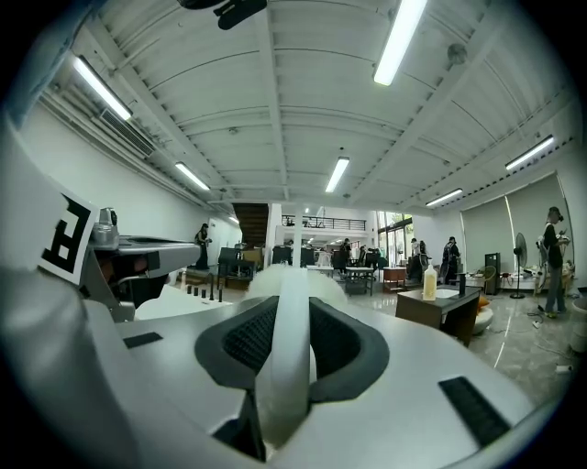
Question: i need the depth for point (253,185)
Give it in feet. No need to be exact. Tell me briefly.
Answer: I'd estimate 11ft.

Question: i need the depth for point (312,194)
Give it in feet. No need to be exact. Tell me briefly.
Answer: I'd estimate 14ft.

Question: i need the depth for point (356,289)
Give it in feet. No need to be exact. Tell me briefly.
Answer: I'd estimate 12ft.

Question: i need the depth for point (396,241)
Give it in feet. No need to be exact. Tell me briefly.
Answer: I'd estimate 17ft.

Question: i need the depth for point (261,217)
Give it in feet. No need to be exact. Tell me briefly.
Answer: I'd estimate 17ft.

